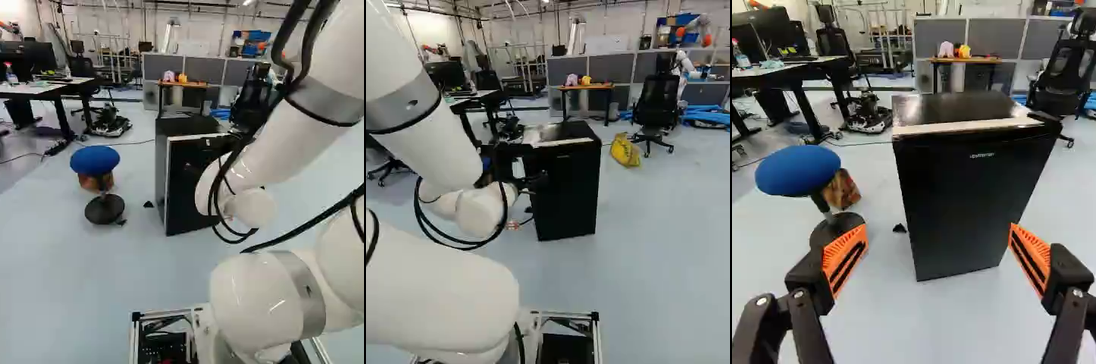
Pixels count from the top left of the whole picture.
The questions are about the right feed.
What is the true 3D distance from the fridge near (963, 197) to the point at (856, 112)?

235.5 centimetres

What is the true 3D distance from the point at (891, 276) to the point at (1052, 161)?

178.5 centimetres

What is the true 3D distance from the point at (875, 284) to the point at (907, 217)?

55.1 centimetres

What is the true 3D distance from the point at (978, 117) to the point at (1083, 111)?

329.5 centimetres

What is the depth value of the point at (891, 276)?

96.6 centimetres

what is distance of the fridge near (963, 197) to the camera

57.2 centimetres

